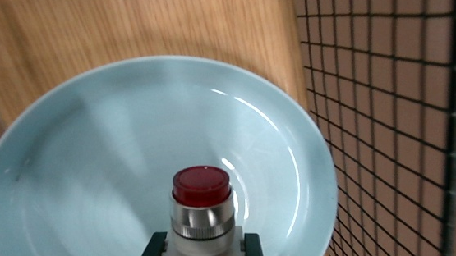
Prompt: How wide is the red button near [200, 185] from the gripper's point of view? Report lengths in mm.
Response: The real-world width of the red button near [200, 185] is close to 22 mm.

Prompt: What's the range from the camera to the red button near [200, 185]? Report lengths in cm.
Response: The range from the camera to the red button near [200, 185] is 12.4 cm.

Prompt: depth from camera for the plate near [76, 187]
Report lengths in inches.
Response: Looking through the camera, the plate near [76, 187] is about 6.6 in away.

